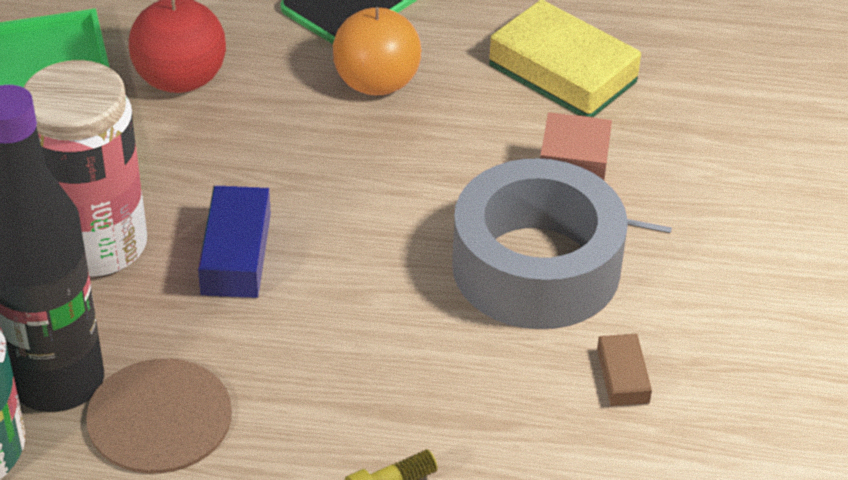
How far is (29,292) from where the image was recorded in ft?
3.416

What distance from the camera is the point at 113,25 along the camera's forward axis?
1.396 meters

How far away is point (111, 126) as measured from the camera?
1121 millimetres

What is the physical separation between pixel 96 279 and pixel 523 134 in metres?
0.333

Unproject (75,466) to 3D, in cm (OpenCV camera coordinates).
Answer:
(-21.4, 13.9, 108.9)

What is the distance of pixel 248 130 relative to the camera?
1.312 m

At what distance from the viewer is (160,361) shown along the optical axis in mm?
1146

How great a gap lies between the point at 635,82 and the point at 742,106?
0.083 meters

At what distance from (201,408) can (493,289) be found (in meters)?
0.205

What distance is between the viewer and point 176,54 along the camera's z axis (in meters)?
1.294

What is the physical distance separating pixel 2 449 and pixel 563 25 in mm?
549

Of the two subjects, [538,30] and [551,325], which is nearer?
[551,325]

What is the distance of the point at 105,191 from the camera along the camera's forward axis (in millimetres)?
1147

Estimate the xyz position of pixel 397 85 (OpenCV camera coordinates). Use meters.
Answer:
(-0.020, -0.115, 1.320)

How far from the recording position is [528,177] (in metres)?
1.212

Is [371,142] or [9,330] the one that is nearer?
[9,330]
